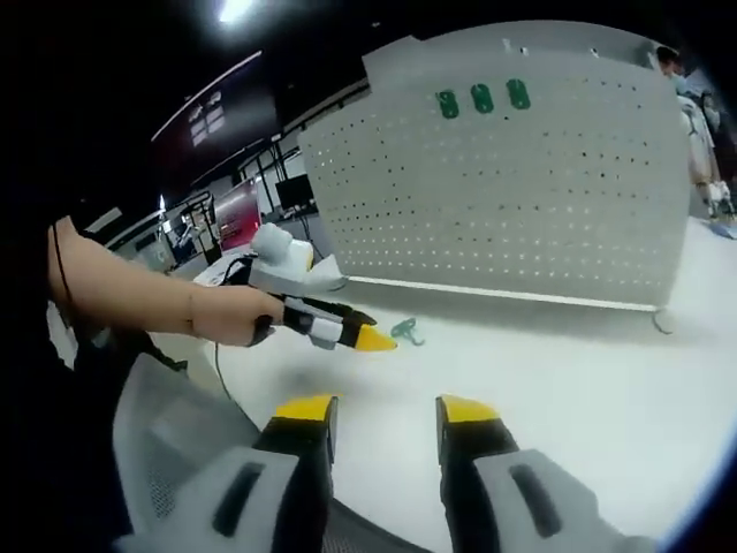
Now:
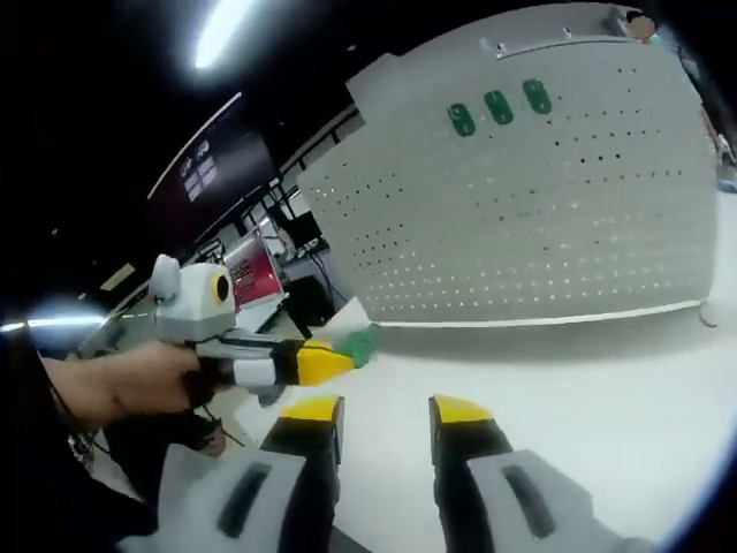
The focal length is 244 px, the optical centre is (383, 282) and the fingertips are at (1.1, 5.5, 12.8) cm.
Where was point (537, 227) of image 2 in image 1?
[515, 209]
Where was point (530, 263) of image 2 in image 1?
[503, 238]
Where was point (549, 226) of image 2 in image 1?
[527, 210]
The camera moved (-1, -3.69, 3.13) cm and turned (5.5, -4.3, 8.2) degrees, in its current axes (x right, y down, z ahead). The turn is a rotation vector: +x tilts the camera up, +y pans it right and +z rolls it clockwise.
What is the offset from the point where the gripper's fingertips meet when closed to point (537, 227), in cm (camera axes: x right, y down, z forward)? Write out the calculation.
Match in image 1: (515, 209)
Lens distortion: too large to triangulate
Depth by eye ≈ 25.8 cm
Right of the camera ≈ 19.4 cm
Down from the camera ≈ -7.0 cm
Offset = (right, down, depth) - fingertips = (19.4, -7.0, 25.8) - (1.1, 5.5, 12.8) = (18.3, -12.5, 13.0) cm
If I closed now, would that point be between the fingertips? no
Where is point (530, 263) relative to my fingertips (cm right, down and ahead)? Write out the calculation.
Match in image 1: (503, 238)
Lens distortion: too large to triangulate
Depth by eye ≈ 28.8 cm
Right of the camera ≈ 20.0 cm
Down from the camera ≈ -2.6 cm
Offset = (right, down, depth) - fingertips = (20.0, -2.6, 28.8) - (1.1, 5.5, 12.8) = (18.9, -8.1, 16.0) cm
If I closed now, would that point be between the fingertips? no
